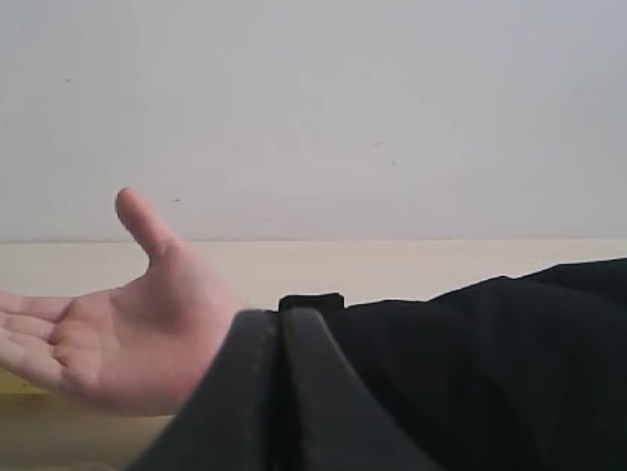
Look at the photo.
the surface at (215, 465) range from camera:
8 centimeters
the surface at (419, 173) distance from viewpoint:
70 centimeters
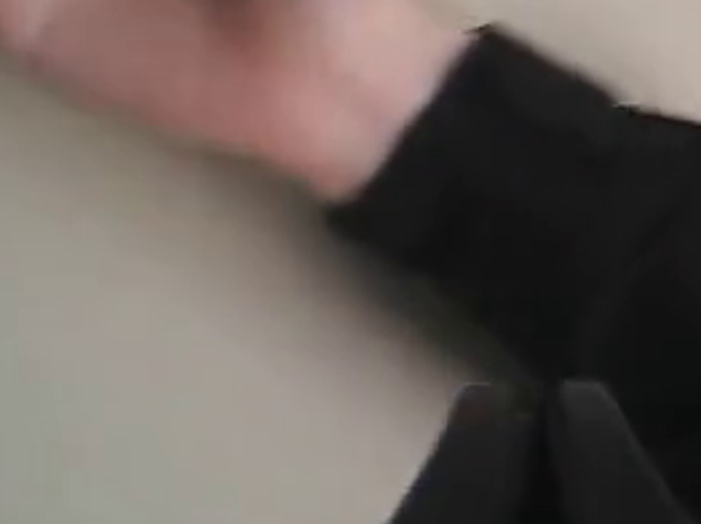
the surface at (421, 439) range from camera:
43 centimeters
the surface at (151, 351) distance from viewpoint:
41 centimeters
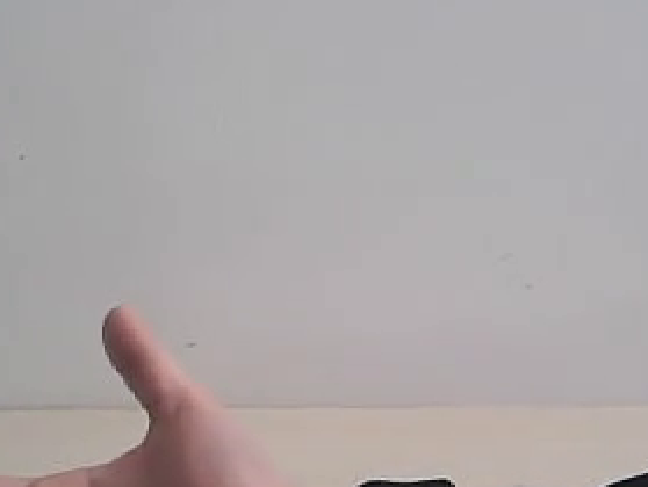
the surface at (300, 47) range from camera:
63 centimeters
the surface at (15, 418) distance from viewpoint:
71 centimeters
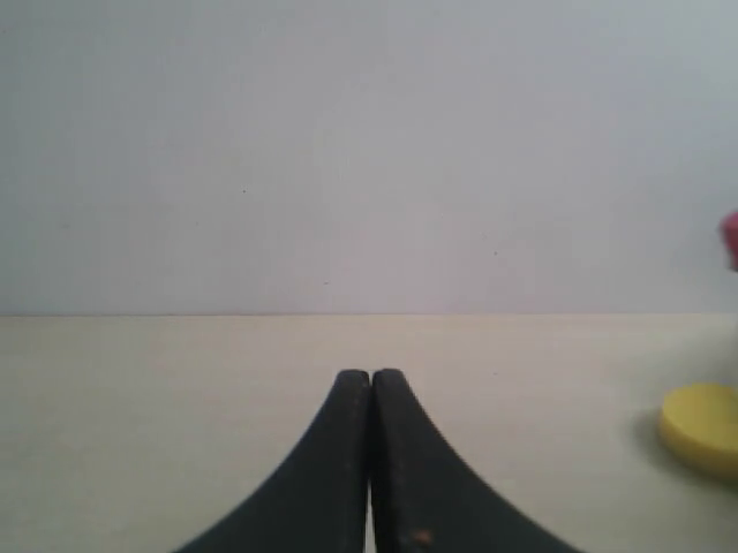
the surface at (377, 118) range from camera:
62 centimeters
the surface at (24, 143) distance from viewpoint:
65 centimeters
